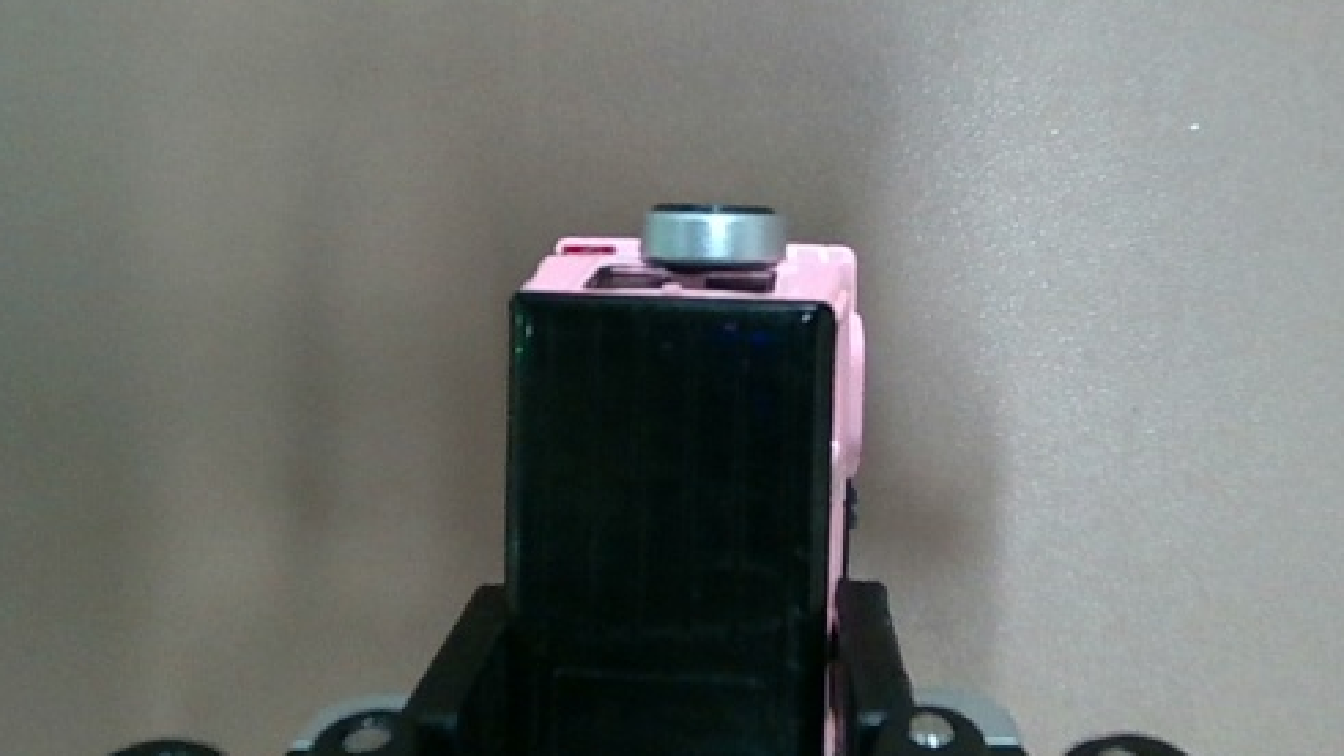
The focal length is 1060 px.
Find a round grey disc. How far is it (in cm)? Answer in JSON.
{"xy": [682, 236], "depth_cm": 14.6}
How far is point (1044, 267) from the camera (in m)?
0.178
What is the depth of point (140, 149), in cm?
18.9
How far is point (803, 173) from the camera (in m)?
0.180
